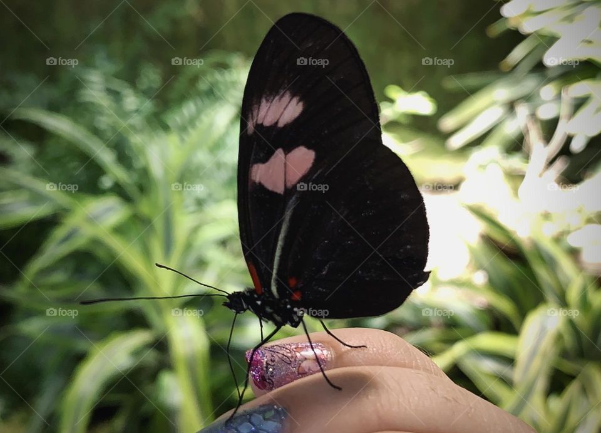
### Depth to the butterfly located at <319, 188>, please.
9.6 cm.

